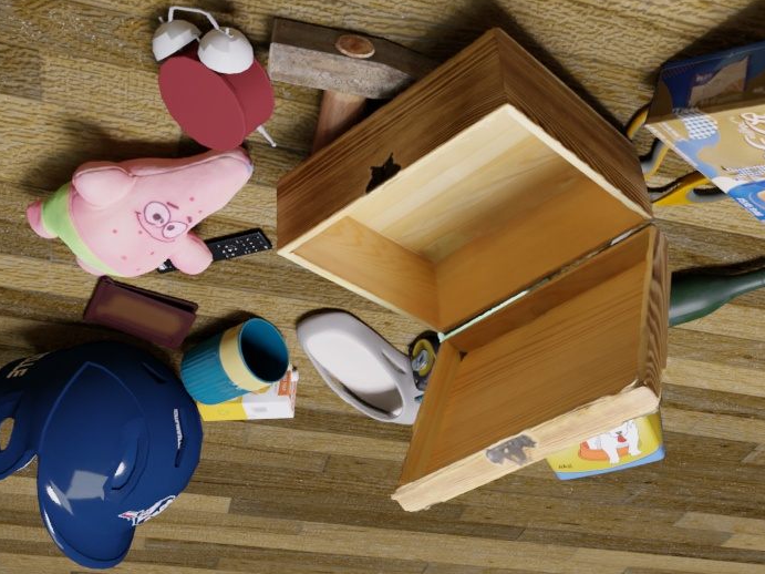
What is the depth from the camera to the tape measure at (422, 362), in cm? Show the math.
Edge pixels: (433, 332), (417, 388)
Actual size parallel to the image plane: about 7.4 cm
Size in the image = sqrt((433 - 417)^2 + (388 - 332)^2) = 58 px
Focal length: about 1020 px
Depth = focal length * actual size / size in the image = 1020 * 7.4 / 58 = 130.1 cm
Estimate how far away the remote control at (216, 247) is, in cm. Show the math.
Edge pixels: (156, 269), (270, 242)
Actual size parallel to the image plane: about 13.0 cm
Size in the image = sqrt((270 - 156)^2 + (269 - 242)^2) = 117 px
Depth = focal length * actual size / size in the image = 1020 * 13.0 / 117 = 113.3 cm
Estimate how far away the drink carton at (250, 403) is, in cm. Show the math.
Edge pixels: (200, 415), (298, 375)
Actual size parallel to the image plane: about 13.8 cm
Size in the image = sqrt((298 - 200)^2 + (415 - 375)^2) = 106 px
Depth = focal length * actual size / size in the image = 1020 * 13.8 / 106 = 132.8 cm
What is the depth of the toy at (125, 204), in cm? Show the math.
Edge pixels: (30, 204), (246, 183)
Actual size parallel to the image plane: about 21.5 cm
Size in the image = sqrt((246 - 30)^2 + (204 - 183)^2) = 217 px
Depth = focal length * actual size / size in the image = 1020 * 21.5 / 217 = 101.1 cm
